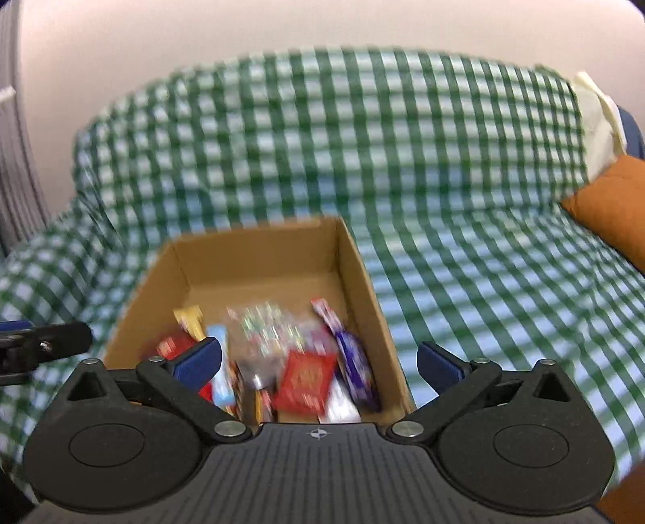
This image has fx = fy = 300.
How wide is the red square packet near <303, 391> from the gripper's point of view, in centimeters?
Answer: 5 cm
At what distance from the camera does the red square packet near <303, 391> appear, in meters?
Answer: 0.29 m
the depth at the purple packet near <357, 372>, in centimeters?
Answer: 31 cm
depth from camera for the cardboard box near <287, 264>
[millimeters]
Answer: 495 mm
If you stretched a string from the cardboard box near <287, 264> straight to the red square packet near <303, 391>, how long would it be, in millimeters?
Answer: 246 mm
